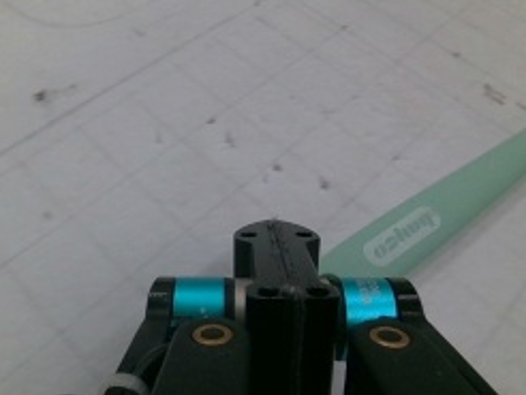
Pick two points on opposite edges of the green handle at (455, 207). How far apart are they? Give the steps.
Real span ~ 1.4 cm
Opposite edges: (438, 181), (465, 223)
Apparent span = sqrt((465 - 438)**2 + (223 - 181)**2) = 50 px
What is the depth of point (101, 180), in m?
0.126
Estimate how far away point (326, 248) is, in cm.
10.7
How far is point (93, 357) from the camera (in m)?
0.102
